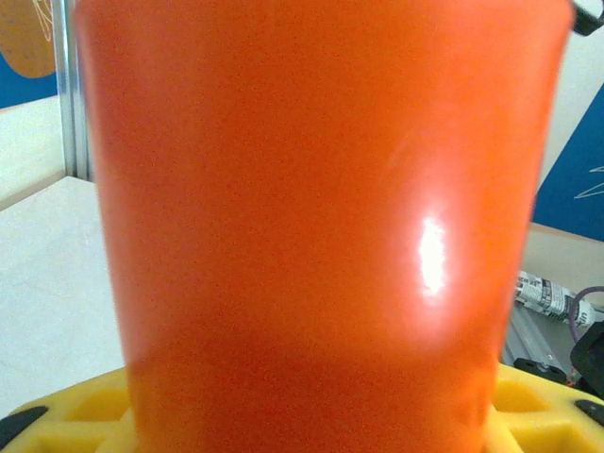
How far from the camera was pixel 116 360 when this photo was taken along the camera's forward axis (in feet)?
1.18

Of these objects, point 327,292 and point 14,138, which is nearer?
point 327,292

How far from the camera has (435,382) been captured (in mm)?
51

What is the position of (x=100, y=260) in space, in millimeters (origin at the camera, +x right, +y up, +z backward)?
(-258, -45, -471)

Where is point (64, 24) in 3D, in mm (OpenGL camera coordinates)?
(-351, 298, -542)

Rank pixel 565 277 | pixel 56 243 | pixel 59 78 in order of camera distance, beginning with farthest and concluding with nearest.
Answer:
pixel 565 277 → pixel 59 78 → pixel 56 243

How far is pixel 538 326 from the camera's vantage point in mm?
587

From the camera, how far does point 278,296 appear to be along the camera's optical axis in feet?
0.15

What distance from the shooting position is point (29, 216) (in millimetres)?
509

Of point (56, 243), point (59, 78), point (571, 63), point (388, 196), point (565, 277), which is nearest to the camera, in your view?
point (388, 196)

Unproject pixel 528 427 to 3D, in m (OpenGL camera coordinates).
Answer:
(0.035, -0.031, -0.056)

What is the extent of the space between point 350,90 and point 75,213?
1.976 ft

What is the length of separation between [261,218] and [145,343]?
2.6cm

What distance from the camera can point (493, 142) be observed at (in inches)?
1.87

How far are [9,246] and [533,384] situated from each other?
556 millimetres

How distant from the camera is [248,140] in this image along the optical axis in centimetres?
4.4

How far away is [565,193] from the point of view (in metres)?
0.59

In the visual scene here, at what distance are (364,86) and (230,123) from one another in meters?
0.02

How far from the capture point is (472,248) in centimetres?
4.9

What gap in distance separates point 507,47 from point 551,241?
2.331 ft

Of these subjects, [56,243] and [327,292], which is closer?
[327,292]

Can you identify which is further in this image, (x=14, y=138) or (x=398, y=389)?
(x=14, y=138)

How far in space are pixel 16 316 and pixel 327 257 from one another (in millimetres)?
446
